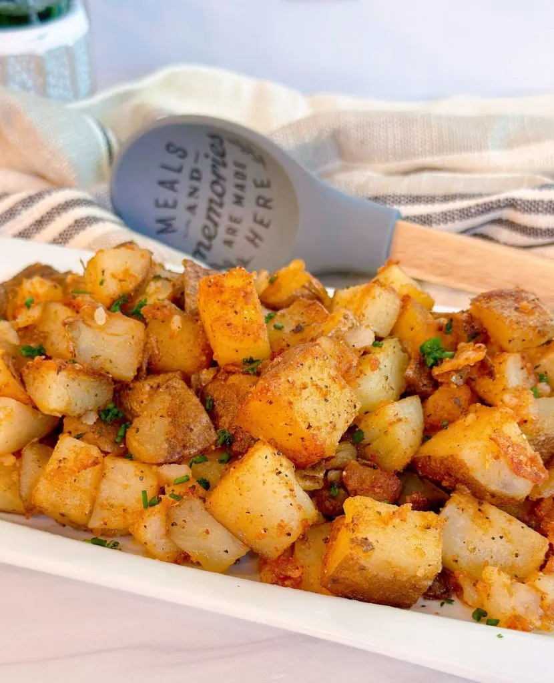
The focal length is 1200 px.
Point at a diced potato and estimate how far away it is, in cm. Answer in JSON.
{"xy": [483, 456], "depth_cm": 27.9}
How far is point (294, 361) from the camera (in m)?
0.282
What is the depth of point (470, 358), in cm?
29.4
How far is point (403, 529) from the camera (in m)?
0.268
